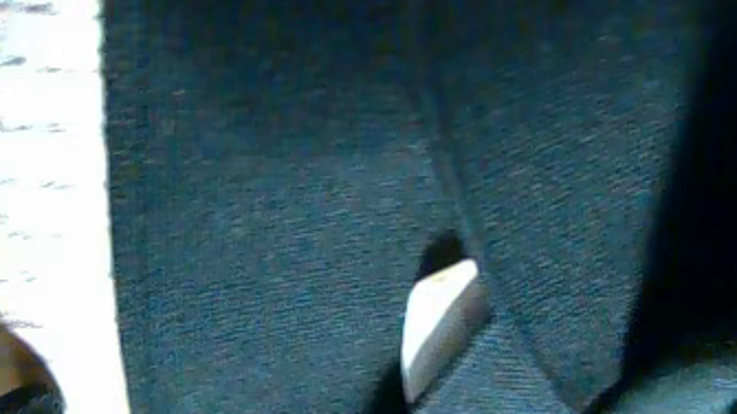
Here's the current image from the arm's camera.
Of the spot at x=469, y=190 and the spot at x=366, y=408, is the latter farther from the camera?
Yes

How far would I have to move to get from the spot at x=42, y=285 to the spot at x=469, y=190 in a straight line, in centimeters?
Approx. 5.2 centimeters

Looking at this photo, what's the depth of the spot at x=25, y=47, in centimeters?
Approx. 6.6 centimeters

